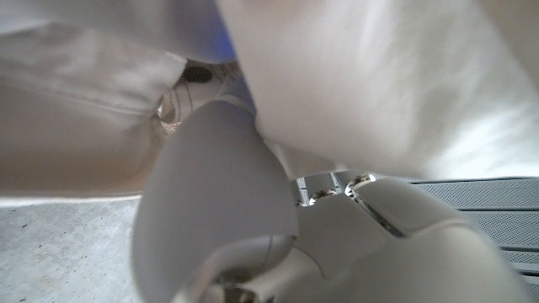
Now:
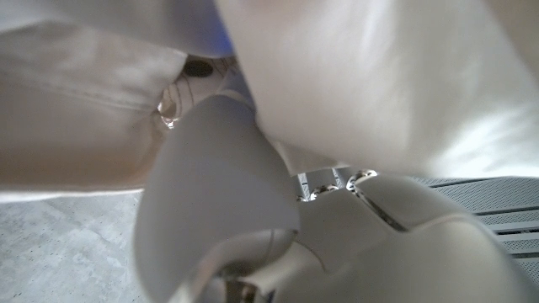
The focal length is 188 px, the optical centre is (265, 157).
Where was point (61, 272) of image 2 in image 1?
[117, 239]
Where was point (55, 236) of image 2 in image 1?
[113, 207]
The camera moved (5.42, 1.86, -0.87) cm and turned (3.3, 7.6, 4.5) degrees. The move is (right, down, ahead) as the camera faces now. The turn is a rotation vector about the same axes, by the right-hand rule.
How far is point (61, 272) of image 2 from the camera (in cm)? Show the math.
Match in image 1: (117, 239)
Lens distortion: small, but non-square pixels can throw off triangulation
Depth by eye ≈ 63.1 cm
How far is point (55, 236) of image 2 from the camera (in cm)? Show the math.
Match in image 1: (113, 207)
Lens distortion: small, but non-square pixels can throw off triangulation
Depth by eye ≈ 63.1 cm
